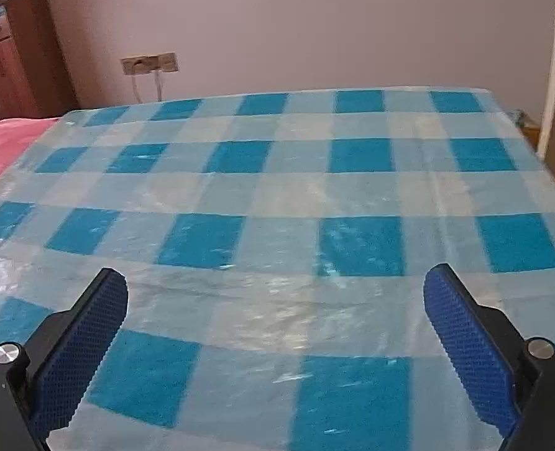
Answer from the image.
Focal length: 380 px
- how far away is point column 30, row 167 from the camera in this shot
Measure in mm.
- 397 millimeters or so.
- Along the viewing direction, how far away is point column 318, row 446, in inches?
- Depth: 6.3 inches.
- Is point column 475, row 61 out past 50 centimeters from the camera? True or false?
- True.
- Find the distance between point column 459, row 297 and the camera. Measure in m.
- It's about 0.095 meters away.
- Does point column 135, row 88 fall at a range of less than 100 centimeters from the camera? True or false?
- False.
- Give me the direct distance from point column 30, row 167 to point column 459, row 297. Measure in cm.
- It's about 47.1 centimeters.
